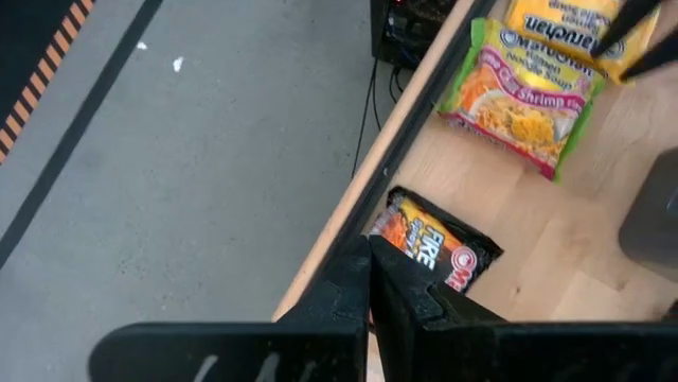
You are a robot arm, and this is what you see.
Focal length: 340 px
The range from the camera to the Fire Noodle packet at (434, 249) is 32 centimetres.
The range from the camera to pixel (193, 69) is 130 centimetres.
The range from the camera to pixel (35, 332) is 128 centimetres.
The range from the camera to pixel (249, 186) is 124 centimetres.
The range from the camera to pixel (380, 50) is 112 centimetres.
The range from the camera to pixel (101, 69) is 134 centimetres.
